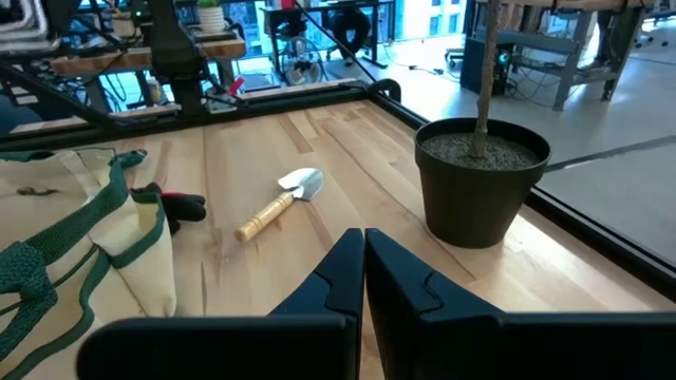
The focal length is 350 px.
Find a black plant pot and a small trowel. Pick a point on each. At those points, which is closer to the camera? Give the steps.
Black plant pot: pixel (481, 181), depth ≈ 28.7 cm
Small trowel: pixel (277, 206), depth ≈ 39.1 cm
Compare the depths: 28.7 < 39.1
Answer: black plant pot
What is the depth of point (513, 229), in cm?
36.1
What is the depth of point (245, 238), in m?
0.35
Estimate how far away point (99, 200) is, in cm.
18.2
